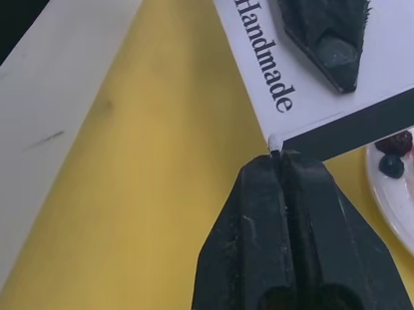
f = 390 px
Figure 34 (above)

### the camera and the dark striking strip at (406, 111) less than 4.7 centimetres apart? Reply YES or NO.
NO.

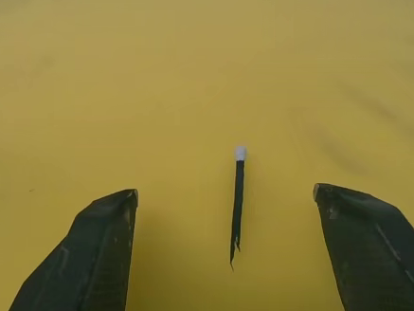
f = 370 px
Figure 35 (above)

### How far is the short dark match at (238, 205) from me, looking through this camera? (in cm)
11.5

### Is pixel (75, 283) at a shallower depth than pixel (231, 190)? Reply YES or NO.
YES.

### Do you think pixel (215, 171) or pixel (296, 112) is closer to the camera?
pixel (215, 171)

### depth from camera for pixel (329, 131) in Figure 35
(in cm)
14.2

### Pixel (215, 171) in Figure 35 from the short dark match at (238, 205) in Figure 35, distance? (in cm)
1.6

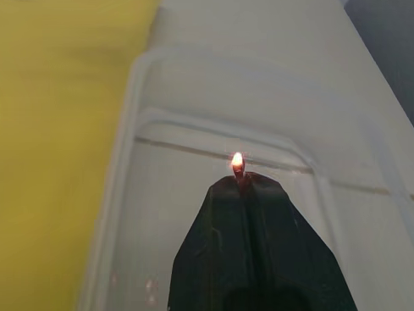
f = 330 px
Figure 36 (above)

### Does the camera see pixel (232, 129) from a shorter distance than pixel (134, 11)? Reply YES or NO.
YES.

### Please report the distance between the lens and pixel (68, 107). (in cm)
16.8

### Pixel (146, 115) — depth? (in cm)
18.8

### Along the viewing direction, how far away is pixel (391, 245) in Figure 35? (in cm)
6.8

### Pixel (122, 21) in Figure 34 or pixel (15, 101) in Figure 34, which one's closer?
pixel (15, 101) in Figure 34

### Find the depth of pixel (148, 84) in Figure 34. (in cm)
21.8

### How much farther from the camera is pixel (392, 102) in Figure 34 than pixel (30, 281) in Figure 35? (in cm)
5.2

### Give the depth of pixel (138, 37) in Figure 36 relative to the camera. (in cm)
22.2

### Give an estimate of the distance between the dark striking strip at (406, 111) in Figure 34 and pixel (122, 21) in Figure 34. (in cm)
19.2

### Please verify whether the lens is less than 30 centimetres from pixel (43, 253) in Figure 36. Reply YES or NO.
YES.

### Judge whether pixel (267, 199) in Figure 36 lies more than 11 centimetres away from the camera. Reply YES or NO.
NO.

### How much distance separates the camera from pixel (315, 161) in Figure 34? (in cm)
8.3

